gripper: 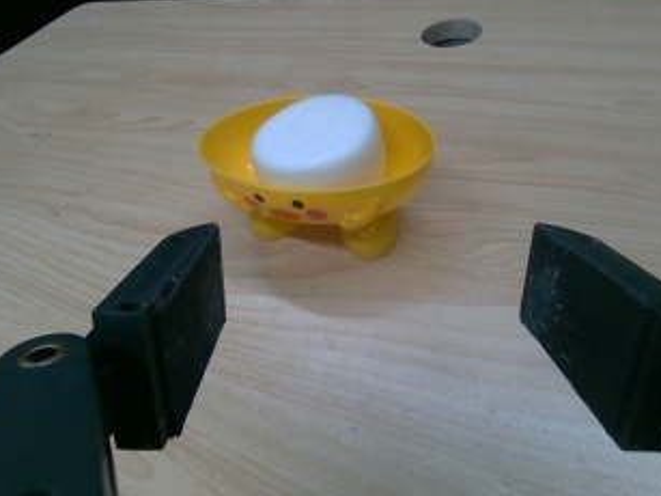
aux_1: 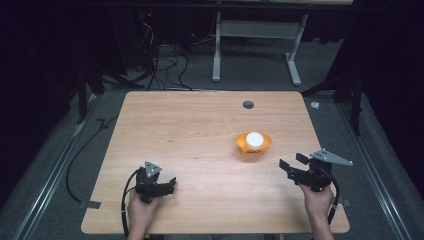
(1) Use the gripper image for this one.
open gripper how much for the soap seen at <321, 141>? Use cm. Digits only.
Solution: 6.4
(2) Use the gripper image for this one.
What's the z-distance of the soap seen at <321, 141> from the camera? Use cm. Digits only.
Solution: 21.8
